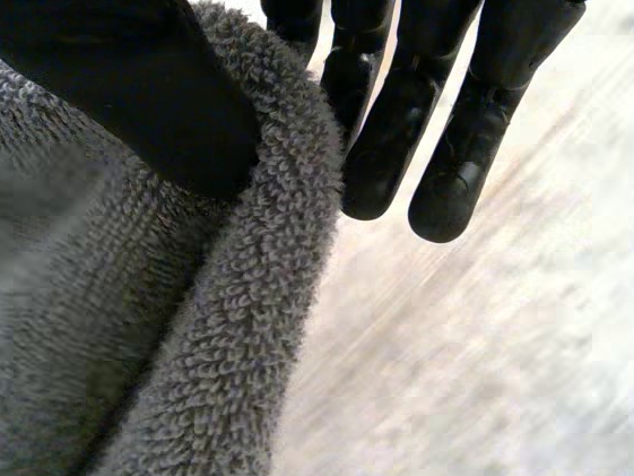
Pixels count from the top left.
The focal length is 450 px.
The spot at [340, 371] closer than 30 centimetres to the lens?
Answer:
No.
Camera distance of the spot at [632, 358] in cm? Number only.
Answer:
47.4
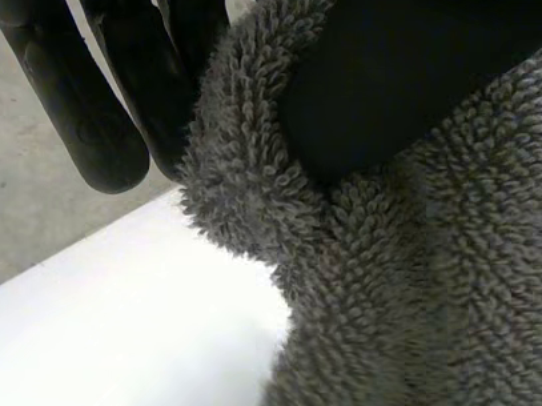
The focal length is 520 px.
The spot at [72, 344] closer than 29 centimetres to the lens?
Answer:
No.
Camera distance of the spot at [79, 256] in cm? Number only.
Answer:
58.2
